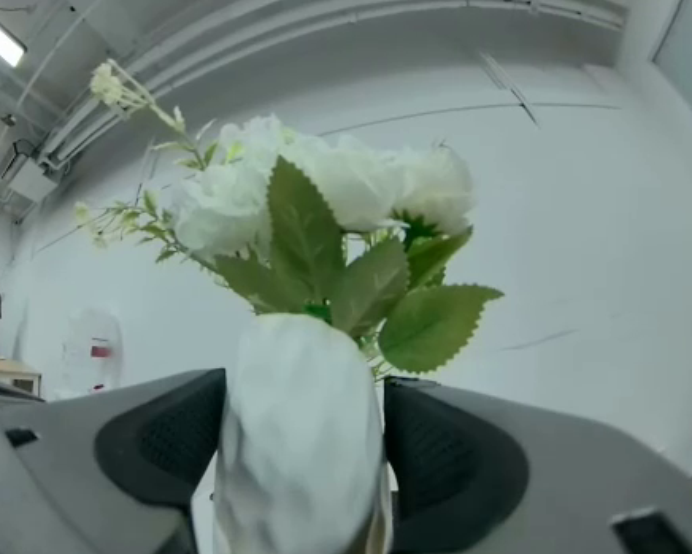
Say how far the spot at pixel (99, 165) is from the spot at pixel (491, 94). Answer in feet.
12.3 feet.
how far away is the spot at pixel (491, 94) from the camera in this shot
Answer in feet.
3.8 feet.
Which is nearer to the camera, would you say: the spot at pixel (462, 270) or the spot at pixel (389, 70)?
The spot at pixel (462, 270).
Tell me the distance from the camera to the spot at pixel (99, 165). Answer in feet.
5.6 feet.
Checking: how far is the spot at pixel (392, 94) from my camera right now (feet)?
4.1 feet.
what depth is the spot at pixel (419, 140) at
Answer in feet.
3.7 feet.
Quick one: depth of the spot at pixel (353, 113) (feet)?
4.1 feet.
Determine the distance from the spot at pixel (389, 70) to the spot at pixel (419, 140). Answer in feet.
2.4 feet.
